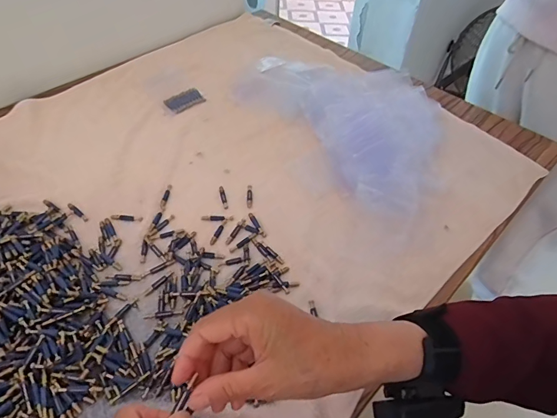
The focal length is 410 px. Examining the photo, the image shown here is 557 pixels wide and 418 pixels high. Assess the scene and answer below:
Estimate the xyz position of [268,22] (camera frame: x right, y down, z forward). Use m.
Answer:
(-0.021, -0.402, 0.885)

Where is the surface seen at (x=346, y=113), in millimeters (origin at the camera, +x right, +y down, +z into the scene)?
(95, -134, 574)

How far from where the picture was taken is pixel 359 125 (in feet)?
1.774

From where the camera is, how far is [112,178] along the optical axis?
560 millimetres

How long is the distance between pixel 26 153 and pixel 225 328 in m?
0.472

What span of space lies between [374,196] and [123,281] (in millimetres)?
317

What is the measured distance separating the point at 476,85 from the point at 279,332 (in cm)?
75.2

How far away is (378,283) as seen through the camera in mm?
462

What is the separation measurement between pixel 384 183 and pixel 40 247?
419 millimetres

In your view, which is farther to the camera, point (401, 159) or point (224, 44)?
point (224, 44)

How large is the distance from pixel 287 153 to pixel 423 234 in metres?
0.223

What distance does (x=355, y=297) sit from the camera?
44.8 cm

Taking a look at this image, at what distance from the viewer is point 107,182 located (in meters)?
0.554

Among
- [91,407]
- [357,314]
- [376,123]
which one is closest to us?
[91,407]

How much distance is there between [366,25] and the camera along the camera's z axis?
1.650 m

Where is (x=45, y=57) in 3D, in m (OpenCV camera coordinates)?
(-0.357, -0.232, 0.630)

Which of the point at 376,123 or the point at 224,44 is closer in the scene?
the point at 376,123

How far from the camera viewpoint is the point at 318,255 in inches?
18.95

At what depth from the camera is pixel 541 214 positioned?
824 millimetres

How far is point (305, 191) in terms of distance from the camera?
554 millimetres

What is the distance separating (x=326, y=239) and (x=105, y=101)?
0.428 m

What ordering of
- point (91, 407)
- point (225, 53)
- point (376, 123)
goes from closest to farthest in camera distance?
point (91, 407), point (376, 123), point (225, 53)
